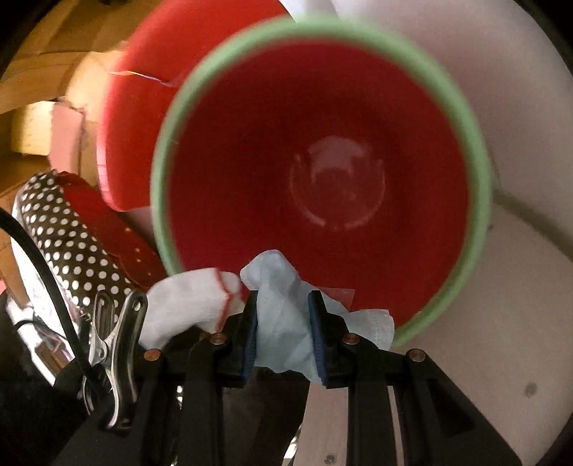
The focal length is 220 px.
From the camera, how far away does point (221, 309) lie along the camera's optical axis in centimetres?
12.7

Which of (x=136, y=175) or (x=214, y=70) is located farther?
(x=136, y=175)

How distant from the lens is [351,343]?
7.6cm

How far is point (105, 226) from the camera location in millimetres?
627

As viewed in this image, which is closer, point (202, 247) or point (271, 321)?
point (271, 321)

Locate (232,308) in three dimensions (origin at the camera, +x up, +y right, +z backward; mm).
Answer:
(-41, -34, -129)

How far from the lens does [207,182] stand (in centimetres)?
20.6

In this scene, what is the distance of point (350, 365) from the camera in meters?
0.070

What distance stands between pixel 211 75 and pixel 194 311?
16.6cm

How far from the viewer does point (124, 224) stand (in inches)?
27.70

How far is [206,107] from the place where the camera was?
0.488 ft

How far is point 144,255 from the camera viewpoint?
70.5 cm

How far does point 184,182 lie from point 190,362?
16.4cm

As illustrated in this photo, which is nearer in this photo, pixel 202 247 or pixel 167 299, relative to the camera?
pixel 167 299

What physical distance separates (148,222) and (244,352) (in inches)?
35.04

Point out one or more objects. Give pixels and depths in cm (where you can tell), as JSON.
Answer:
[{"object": "sock", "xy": [186, 305], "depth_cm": 12.5}, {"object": "polka-dot cloth", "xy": [61, 237]}, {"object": "light blue face mask", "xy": [283, 315], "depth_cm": 10.6}]

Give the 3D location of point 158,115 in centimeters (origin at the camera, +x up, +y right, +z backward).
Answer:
(12.7, -13.1, -16.8)

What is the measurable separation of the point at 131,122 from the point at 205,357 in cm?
21.4
